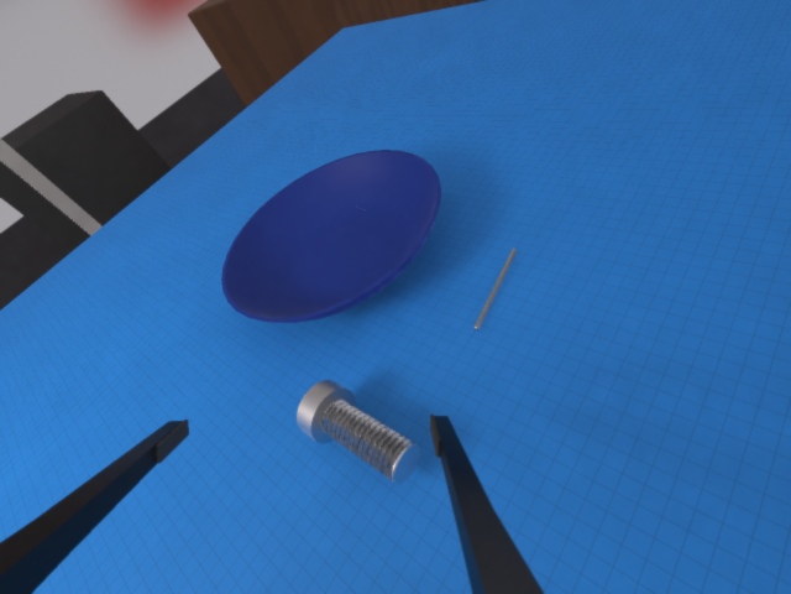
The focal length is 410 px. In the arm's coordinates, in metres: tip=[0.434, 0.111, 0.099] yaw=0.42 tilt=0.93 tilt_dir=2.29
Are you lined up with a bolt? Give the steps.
Bolt: at (356, 431)
Spot straight below the gripper: (370, 472)
Error right in the image ≈ 0.003 m
Error up in the image ≈ 0.012 m
Image right, in the arm's axes = (cos(yaw), sin(yaw)) = (cos(0.42), sin(0.42)) = (0.913, 0.408)
Image up, in the arm's axes = (-sin(yaw), cos(yaw)) = (-0.408, 0.913)
Move = error right × image right + error up × image up = 0.003 × (0.913, 0.408) + 0.012 × (-0.408, 0.913) = (-0.002, 0.012) m
Target = tip + move = (0.434, 0.111) + (-0.002, 0.012) = (0.432, 0.123) m
Length of the move = √((-0.002)² + 0.012²) = 0.012 m
Lined up (within 0.02 m)? 0.012 < 0.02, so yes
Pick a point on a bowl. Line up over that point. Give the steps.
Bowl: at (333, 238)
Spot straight below the gripper: (370, 472)
Error right in the image ≈ -0.035 m
Error up in the image ≈ 0.193 m
Image right, in the arm's axes = (cos(yaw), sin(yaw)) = (cos(0.42), sin(0.42)) = (0.913, 0.408)
Image up, in the arm's axes = (-sin(yaw), cos(yaw)) = (-0.408, 0.913)
Move = error right × image right + error up × image up = -0.035 × (0.913, 0.408) + 0.193 × (-0.408, 0.913) = (-0.111, 0.162) m
Target = tip + move = (0.434, 0.111) + (-0.111, 0.162) = (0.323, 0.273) m
Length of the move = √((-0.111)² + 0.162²) = 0.196 m
Lined up to begin with (within 0.02 m)? 0.196 ≥ 0.02, so no
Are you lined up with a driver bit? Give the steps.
Driver bit: at (494, 290)
Spot straight below the gripper: (370, 472)
Error right in the image ≈ 0.081 m
Error up in the image ≈ 0.094 m
Image right, in the arm's axes = (cos(yaw), sin(yaw)) = (cos(0.42), sin(0.42)) = (0.913, 0.408)
Image up, in the arm's axes = (-sin(yaw), cos(yaw)) = (-0.408, 0.913)
Move = error right × image right + error up × image up = 0.081 × (0.913, 0.408) + 0.094 × (-0.408, 0.913) = (0.036, 0.119) m
Target = tip + move = (0.434, 0.111) + (0.036, 0.119) = (0.470, 0.230) m
Length of the move = √(0.036² + 0.119²) = 0.124 m
Lined up (within 0.02 m)? 0.124 ≥ 0.02, so no
